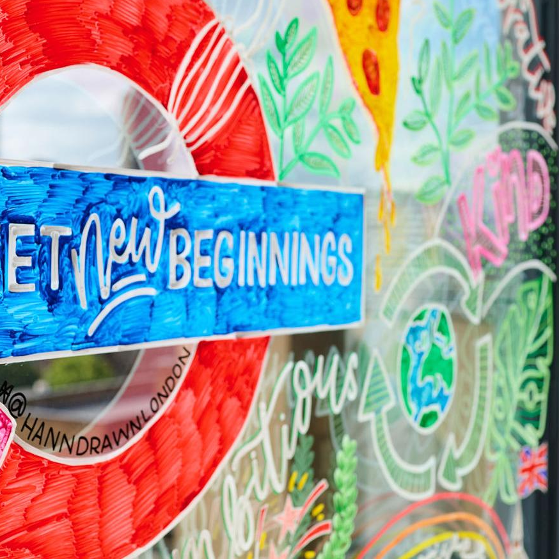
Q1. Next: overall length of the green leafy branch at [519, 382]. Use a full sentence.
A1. Physically, the green leafy branch at [519, 382] is about 262 millimetres in length.

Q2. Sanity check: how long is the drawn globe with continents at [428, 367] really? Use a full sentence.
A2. Along its longest axis, the drawn globe with continents at [428, 367] measures 130 millimetres.

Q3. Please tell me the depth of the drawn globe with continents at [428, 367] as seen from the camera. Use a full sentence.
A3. The z-distance from the camera to the drawn globe with continents at [428, 367] is 1132 millimetres.

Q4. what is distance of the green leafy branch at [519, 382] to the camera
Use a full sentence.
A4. The depth of the green leafy branch at [519, 382] is 1245 millimetres.

